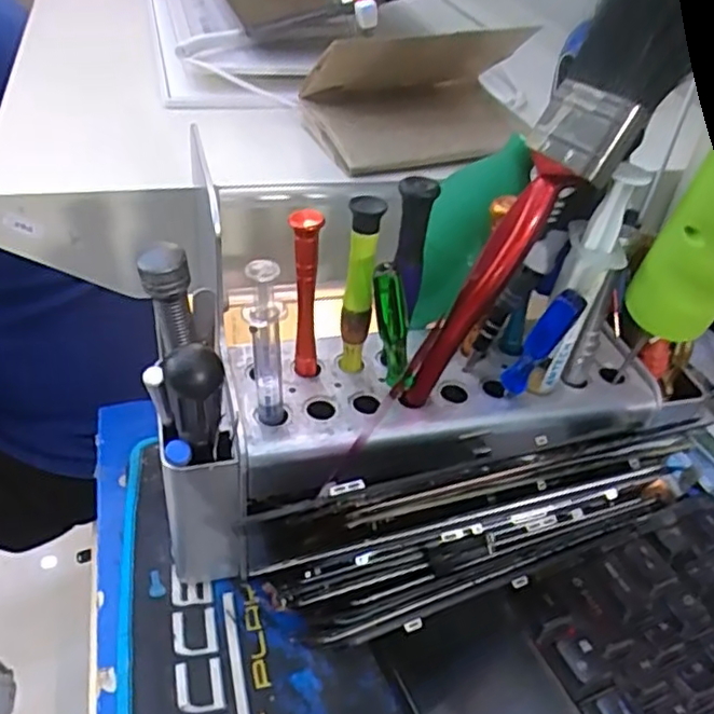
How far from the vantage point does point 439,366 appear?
0.300 meters

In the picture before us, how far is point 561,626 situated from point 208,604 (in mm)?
156

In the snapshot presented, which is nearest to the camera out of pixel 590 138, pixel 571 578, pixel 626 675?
pixel 590 138

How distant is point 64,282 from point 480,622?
571 millimetres

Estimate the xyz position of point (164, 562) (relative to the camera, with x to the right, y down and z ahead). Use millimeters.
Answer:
(-92, 98, 331)

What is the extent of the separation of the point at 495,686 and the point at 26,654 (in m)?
1.059

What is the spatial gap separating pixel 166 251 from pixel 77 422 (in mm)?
600

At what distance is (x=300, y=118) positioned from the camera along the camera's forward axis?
471 millimetres

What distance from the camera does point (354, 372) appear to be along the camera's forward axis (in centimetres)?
32.0

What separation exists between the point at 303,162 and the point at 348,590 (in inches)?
11.85

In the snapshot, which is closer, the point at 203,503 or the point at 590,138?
the point at 590,138

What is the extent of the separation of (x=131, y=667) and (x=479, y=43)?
39.6 cm

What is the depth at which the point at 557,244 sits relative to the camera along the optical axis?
0.952 feet

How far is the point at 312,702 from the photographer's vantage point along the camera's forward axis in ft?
0.949

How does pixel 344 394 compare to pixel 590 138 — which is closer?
pixel 590 138

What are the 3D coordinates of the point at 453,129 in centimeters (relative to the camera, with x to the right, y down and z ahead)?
(6.0, -14.2, 43.5)

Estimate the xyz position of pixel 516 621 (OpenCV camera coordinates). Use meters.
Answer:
(0.068, 0.113, 0.297)

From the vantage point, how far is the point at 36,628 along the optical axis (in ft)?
3.740

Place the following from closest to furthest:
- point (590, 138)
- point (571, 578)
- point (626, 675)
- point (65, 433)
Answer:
point (590, 138) < point (626, 675) < point (571, 578) < point (65, 433)

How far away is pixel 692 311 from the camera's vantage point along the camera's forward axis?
0.857ft

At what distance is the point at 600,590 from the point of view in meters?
0.306

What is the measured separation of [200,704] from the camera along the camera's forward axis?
0.932 feet
